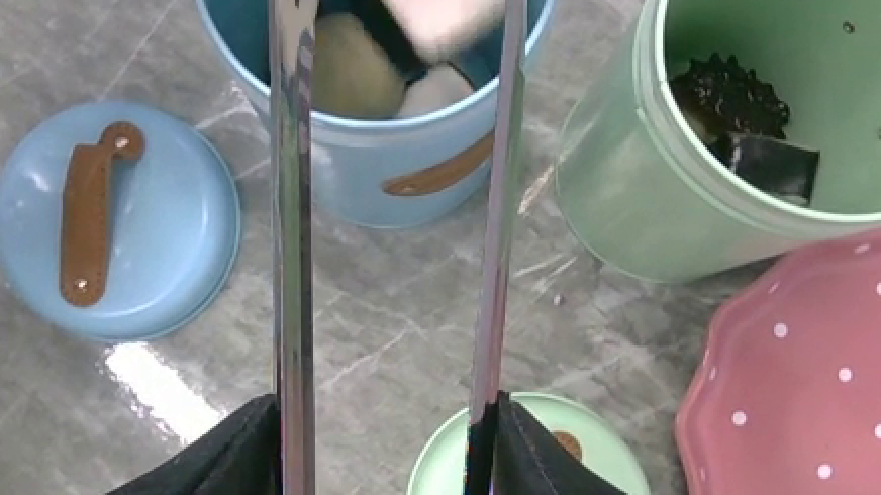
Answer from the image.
[request] To drag the pink plate at column 861, row 411 toward the centre of the photo, which way should it be pulled, left or right?
[reply] left
[request] After a quarter turn to the left, which edge would the pink plate at column 861, row 411 be closer to, the bottom or top?
[reply] top
